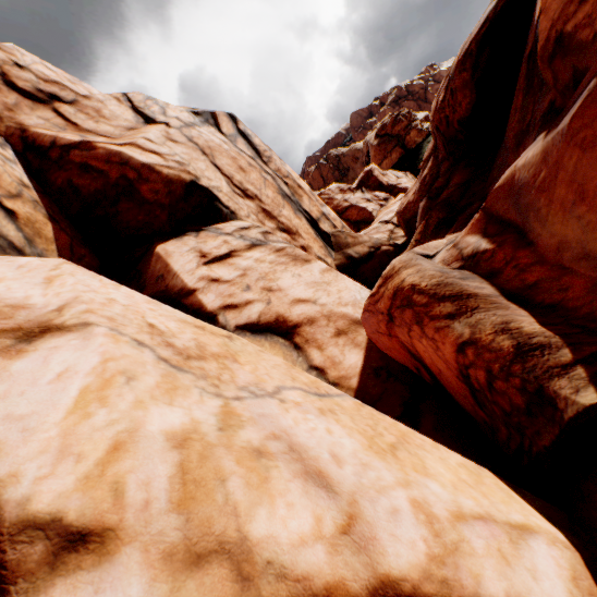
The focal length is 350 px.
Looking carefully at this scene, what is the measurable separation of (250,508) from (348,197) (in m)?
34.1

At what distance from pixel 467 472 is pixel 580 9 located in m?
6.28

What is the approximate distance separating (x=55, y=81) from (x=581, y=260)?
17761 mm

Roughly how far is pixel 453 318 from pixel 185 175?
1087 centimetres

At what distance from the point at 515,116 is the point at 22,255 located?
1236cm

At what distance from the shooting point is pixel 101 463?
103 inches

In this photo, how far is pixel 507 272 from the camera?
5.28 m

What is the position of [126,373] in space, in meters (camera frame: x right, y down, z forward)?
(-1.73, 0.76, 3.53)

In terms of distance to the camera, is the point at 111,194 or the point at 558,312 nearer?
the point at 558,312

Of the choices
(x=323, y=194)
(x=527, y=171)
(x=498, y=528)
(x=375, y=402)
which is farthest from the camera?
(x=323, y=194)

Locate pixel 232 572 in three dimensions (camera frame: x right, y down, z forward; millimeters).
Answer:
(-415, 1733, 2151)

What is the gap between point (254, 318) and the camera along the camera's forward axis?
28.9 ft

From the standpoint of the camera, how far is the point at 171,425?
10.2 feet

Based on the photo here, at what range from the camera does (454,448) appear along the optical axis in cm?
583

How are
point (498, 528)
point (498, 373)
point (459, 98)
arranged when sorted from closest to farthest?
point (498, 528)
point (498, 373)
point (459, 98)

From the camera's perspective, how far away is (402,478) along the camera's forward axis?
128 inches

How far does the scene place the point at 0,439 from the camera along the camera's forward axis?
2835mm

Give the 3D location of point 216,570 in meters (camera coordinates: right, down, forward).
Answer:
(-0.51, 1.71, 2.14)

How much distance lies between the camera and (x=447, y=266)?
638cm

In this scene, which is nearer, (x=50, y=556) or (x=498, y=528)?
(x=50, y=556)

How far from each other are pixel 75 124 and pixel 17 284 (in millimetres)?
11339

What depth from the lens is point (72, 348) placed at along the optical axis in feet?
12.4

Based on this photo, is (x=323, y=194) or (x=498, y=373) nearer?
(x=498, y=373)
